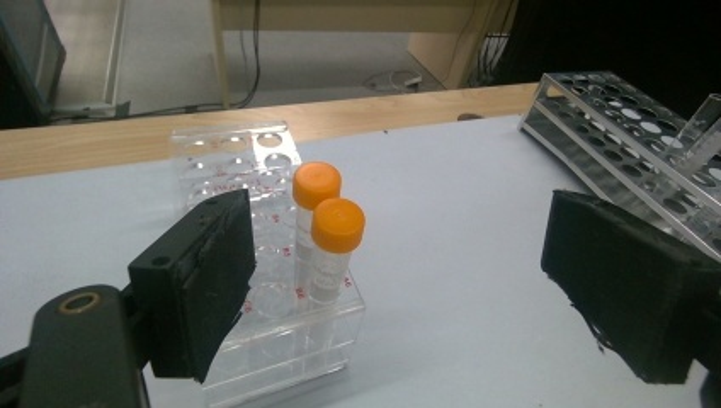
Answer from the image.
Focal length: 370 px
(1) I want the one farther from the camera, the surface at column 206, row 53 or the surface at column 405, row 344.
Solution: the surface at column 206, row 53
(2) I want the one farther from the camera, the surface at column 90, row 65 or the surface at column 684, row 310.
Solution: the surface at column 90, row 65
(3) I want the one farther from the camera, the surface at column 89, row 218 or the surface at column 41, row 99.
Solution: the surface at column 41, row 99
